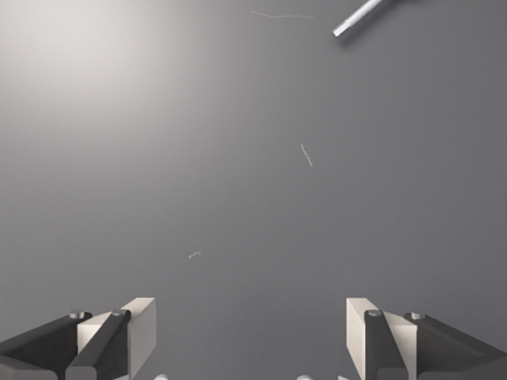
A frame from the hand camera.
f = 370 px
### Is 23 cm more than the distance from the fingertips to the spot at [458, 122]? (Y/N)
Y

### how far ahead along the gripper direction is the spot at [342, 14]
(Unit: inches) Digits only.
3.2

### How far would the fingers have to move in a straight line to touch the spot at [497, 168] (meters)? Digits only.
0.185

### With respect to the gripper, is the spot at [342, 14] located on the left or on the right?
right

